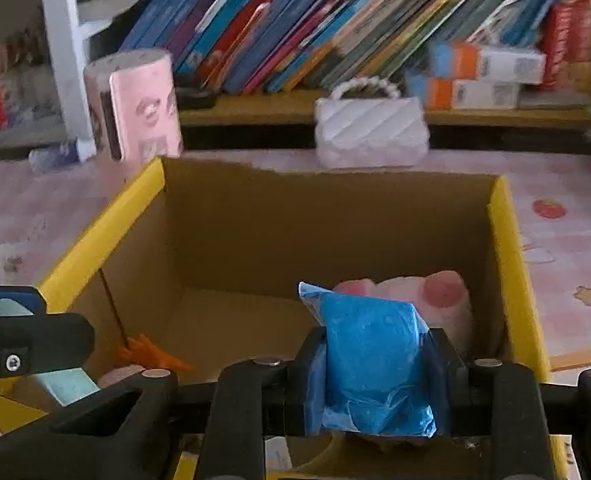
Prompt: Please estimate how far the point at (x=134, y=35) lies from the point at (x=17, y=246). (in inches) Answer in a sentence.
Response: A string stretched from the point at (x=134, y=35) to the point at (x=17, y=246) would measure 14 in.

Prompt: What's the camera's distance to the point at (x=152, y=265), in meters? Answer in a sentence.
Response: The distance from the camera to the point at (x=152, y=265) is 0.36 m.

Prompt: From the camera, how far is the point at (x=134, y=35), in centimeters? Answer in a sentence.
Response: Seen from the camera, the point at (x=134, y=35) lies at a depth of 66 cm.

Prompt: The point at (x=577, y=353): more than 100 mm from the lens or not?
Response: Yes

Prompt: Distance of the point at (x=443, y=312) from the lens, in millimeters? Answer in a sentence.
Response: Seen from the camera, the point at (x=443, y=312) lies at a depth of 272 mm.

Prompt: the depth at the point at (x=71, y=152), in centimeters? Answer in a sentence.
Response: The point at (x=71, y=152) sits 62 cm from the camera.

